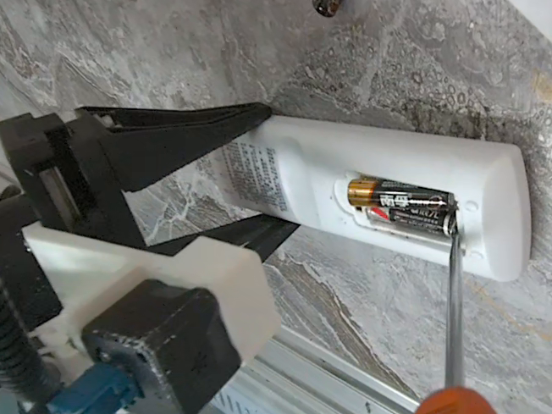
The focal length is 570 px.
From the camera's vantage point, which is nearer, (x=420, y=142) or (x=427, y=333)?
(x=420, y=142)

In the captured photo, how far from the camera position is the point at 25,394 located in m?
0.172

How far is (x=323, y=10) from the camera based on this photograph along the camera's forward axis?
0.747ft

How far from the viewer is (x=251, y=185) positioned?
0.299 meters

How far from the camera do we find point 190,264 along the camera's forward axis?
0.194 m

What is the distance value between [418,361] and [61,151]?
177 millimetres

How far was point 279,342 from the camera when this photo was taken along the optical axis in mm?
383

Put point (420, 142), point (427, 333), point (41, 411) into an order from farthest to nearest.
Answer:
point (427, 333), point (420, 142), point (41, 411)

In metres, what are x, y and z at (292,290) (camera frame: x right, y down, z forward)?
(0.013, 0.046, 0.345)

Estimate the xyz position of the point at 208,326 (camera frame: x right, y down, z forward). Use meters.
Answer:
(-0.017, 0.033, 0.181)

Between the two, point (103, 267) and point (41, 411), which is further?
point (103, 267)

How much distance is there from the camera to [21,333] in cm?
16.3

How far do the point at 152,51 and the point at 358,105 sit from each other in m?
0.151

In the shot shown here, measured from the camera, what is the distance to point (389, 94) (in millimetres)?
229

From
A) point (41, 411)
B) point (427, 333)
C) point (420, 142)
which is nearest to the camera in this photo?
point (41, 411)

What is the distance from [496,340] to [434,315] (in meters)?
0.034

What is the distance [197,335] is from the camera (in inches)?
6.98

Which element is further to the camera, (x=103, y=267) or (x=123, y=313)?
(x=103, y=267)

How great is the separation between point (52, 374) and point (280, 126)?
0.130 m

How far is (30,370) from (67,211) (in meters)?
0.080

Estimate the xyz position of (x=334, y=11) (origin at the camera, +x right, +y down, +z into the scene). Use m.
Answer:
(0.024, -0.072, 0.227)

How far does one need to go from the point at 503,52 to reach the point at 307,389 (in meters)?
0.263

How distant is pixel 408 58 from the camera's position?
0.214 meters
